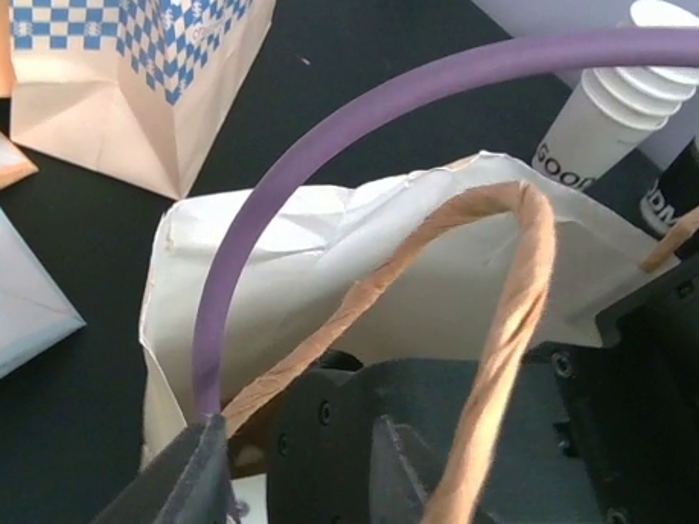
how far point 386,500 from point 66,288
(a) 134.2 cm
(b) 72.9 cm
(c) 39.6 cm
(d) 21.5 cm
(c)

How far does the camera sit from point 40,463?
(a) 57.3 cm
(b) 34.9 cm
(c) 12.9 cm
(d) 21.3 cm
(b)

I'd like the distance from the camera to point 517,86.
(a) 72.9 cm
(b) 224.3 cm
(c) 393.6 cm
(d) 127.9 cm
(a)

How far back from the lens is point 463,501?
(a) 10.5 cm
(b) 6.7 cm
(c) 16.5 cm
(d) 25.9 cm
(b)

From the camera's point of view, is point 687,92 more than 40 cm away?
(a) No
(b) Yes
(b)

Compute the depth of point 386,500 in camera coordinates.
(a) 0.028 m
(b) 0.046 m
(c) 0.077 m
(c)

